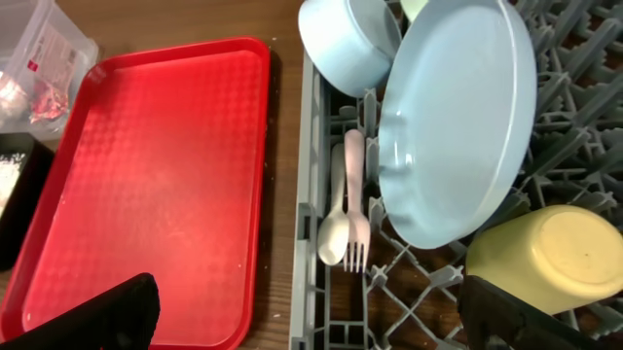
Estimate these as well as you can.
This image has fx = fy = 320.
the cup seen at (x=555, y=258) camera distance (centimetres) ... 18.4
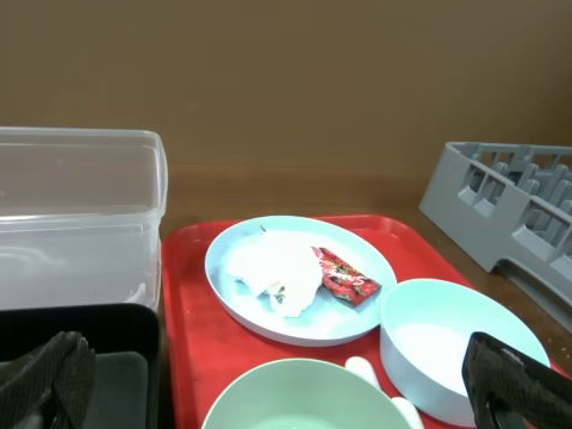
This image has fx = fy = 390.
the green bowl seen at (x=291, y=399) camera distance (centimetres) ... 25.3
